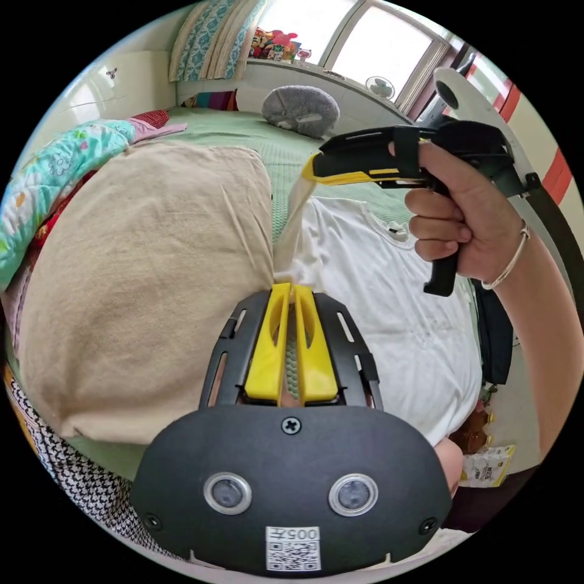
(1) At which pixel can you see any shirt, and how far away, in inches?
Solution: (389, 298), 11.1 inches
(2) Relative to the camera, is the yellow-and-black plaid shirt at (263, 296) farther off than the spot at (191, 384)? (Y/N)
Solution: Not in this picture
